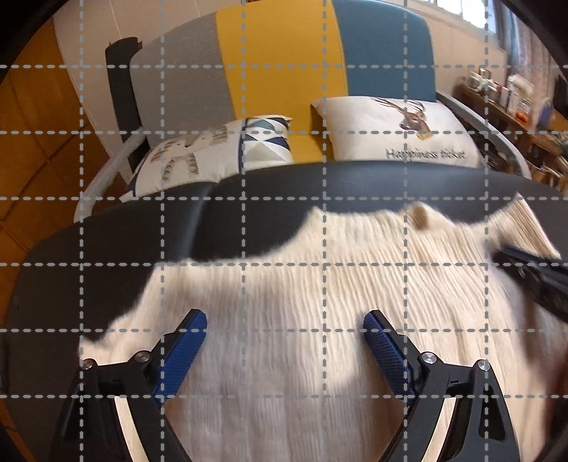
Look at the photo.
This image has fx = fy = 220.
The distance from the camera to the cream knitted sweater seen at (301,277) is 13.9 cm.
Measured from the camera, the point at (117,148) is 88.3 cm away.
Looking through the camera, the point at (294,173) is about 24.3 cm away.
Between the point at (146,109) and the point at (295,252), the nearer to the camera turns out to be the point at (295,252).
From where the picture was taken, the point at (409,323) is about 10.7 cm away.
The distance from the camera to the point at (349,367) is 9.8 cm.
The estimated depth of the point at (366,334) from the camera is 10.6 cm.
